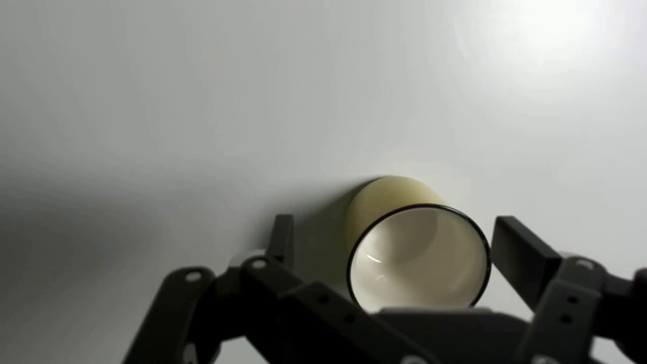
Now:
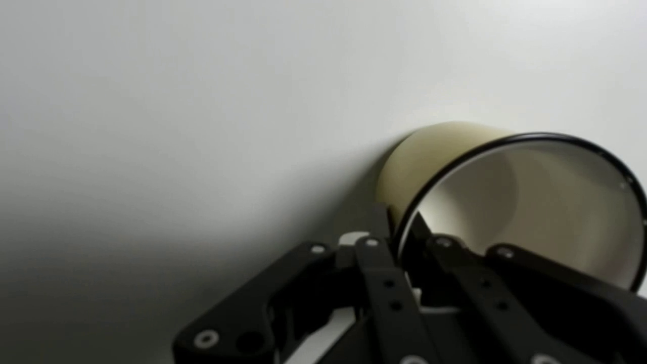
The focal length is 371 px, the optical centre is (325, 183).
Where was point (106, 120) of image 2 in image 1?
[198, 88]
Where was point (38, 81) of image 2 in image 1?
[159, 46]
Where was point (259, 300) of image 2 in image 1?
on the gripper
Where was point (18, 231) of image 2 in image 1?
[92, 147]
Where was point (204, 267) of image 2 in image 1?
[226, 214]
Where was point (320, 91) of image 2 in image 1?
[353, 115]
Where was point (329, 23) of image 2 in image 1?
[373, 74]
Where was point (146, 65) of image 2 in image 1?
[241, 61]
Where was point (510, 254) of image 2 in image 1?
on the gripper
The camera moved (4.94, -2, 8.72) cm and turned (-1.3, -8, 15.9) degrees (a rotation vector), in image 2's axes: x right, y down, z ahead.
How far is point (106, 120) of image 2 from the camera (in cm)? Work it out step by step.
In image 1: (198, 88)
Lens distortion: small
Without the rotation = (198, 88) rotated by (1.3, 8, -15.9) degrees = (231, 113)
Shift in x = 231 - 106 = 125 px
Pixels from centre = 231 - 325 = -94 px
Depth = (focal length * move right - pixels from centre * move ahead) / shift = (371 * 4.94 - (-94) * 8.72) / 125 = (1832.74 - (-819.68)) / 125 = 2652.42 / 125 = 21.2 cm
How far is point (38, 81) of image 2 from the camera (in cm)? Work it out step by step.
In image 1: (159, 46)
Lens distortion: small
Without the rotation = (159, 46) rotated by (1.3, 8, -15.9) degrees = (186, 86)
Shift in x = 186 - 38 = 148 px
Pixels from centre = 186 - 325 = -139 px
Depth = (focal length * move right - pixels from centre * move ahead) / shift = (371 * 4.94 - (-139) * 8.72) / 148 = (1832.74 - (-1212.08)) / 148 = 3044.82 / 148 = 20.6 cm
